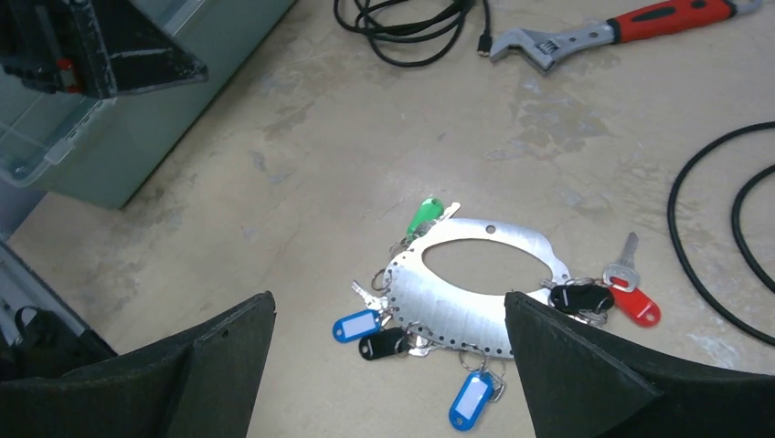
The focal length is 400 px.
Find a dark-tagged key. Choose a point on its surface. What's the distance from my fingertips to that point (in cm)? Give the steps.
Where the fingertips would meet: pixel (389, 294), depth ≈ 14.8 cm
Dark-tagged key: pixel (383, 344), depth ≈ 34.4 cm
Forward = object depth − fingertip depth = 34.4 − 14.8 = 19.6 cm
Right of the fingertips ≈ -0.8 cm
Down from the fingertips ≈ 7.8 cm
Distance = √(forward² + right² + down²) = √(19.6² + (-0.8)² + 7.8²) = 21.1 cm
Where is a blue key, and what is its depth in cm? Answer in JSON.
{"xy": [359, 324], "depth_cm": 35.8}
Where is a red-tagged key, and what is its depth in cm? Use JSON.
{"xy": [636, 305], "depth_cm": 31.0}
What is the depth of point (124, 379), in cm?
6.8
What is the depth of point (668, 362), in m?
0.08
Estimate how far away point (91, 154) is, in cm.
42.3
